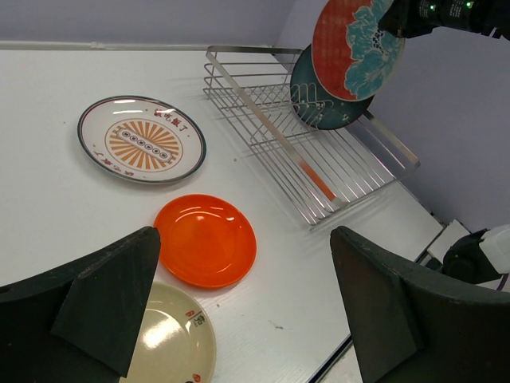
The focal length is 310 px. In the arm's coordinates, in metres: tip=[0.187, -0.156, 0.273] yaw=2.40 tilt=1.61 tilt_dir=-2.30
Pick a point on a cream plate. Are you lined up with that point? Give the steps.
Cream plate: pixel (176, 343)
Going straight down, the gripper lands at: (158, 363)
Error right in the image ≈ 0.017 m
Error up in the image ≈ 0.022 m
Image right, in the arm's axes = (cos(yaw), sin(yaw)) = (cos(2.40), sin(2.40)) = (-0.737, 0.675)
Image up, in the arm's axes = (-sin(yaw), cos(yaw)) = (-0.675, -0.737)
Move = error right × image right + error up × image up = 0.017 × (-0.737, 0.675) + 0.022 × (-0.675, -0.737) = (-0.027, -0.005) m
New position = tip + move = (0.187, -0.156) + (-0.027, -0.005) = (0.160, -0.161) m
Length of the move = √((-0.027)² + (-0.005)²) = 0.027 m
Lined up (within 0.02 m)? 0.027 ≥ 0.02, so no
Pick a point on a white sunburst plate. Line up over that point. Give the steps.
White sunburst plate: pixel (140, 139)
Going straight down, the gripper lands at: (158, 363)
Error right in the image ≈ -0.097 m
Error up in the image ≈ 0.328 m
Image right, in the arm's axes = (cos(yaw), sin(yaw)) = (cos(2.40), sin(2.40)) = (-0.737, 0.675)
Image up, in the arm's axes = (-sin(yaw), cos(yaw)) = (-0.675, -0.737)
Move = error right × image right + error up × image up = -0.097 × (-0.737, 0.675) + 0.328 × (-0.675, -0.737) = (-0.150, -0.307) m
New position = tip + move = (0.187, -0.156) + (-0.150, -0.307) = (0.037, -0.463) m
Length of the move = √((-0.150)² + (-0.307)²) = 0.342 m
Lined up before moving (within 0.02 m)? 0.342 ≥ 0.02, so no
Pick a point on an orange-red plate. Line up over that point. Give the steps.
Orange-red plate: pixel (208, 237)
Going straight down, the gripper lands at: (158, 363)
Error right in the image ≈ 0.038 m
Error up in the image ≈ 0.170 m
Image right, in the arm's axes = (cos(yaw), sin(yaw)) = (cos(2.40), sin(2.40)) = (-0.737, 0.675)
Image up, in the arm's axes = (-sin(yaw), cos(yaw)) = (-0.675, -0.737)
Move = error right × image right + error up × image up = 0.038 × (-0.737, 0.675) + 0.170 × (-0.675, -0.737) = (-0.143, -0.100) m
New position = tip + move = (0.187, -0.156) + (-0.143, -0.100) = (0.044, -0.256) m
Length of the move = √((-0.143)² + (-0.100)²) = 0.174 m
Lined up before moving (within 0.02 m)? 0.174 ≥ 0.02, so no
